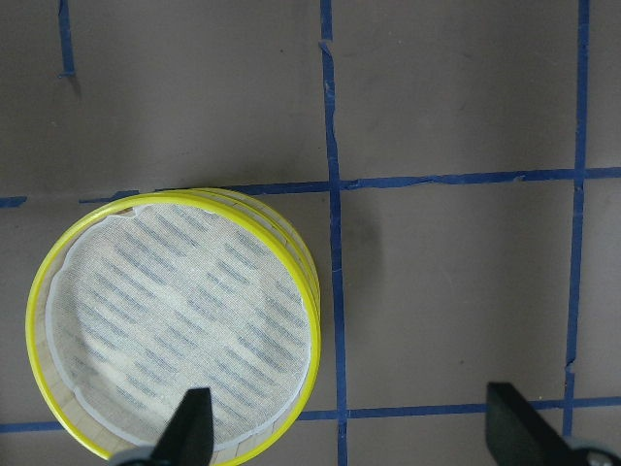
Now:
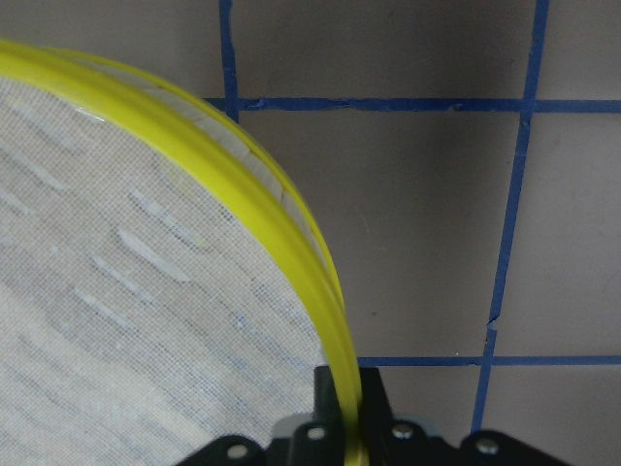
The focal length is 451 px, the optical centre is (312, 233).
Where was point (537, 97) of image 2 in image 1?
[586, 166]
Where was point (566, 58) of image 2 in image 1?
[606, 135]
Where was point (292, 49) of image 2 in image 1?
[383, 140]
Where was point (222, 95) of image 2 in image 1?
[327, 179]
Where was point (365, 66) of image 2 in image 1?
[443, 150]
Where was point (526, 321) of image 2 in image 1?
[600, 363]
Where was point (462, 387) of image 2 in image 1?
hidden
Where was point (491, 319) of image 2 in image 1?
[568, 363]
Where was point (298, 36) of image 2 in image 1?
[388, 130]
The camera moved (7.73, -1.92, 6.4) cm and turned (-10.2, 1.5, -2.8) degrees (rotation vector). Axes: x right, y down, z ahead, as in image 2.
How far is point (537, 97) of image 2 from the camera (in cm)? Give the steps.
In image 1: (586, 166)
Lens distortion: small
Without the rotation = (586, 166) rotated by (10.2, -1.5, 2.8) degrees = (586, 96)
Shift in x = 586 − 537 = 49 px
Pixels from centre = 586 − 312 = 274 px
Depth = (focal length × move right − pixels from centre × move ahead) / shift = (451 × 7.73 − 274 × 6.4) / 49 = (3486.23 − 1753.6) / 49 = 1732.63 / 49 = 35.4 cm
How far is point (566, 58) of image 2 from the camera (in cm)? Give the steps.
In image 1: (606, 135)
Lens distortion: small
Without the rotation = (606, 135) rotated by (10.2, -1.5, 2.8) degrees = (611, 64)
Shift in x = 611 − 566 = 45 px
Pixels from centre = 611 − 312 = 299 px
Depth = (focal length × move right − pixels from centre × move ahead) / shift = (451 × 7.73 − 299 × 6.4) / 45 = (3486.23 − 1913.6) / 45 = 1572.63 / 45 = 34.9 cm
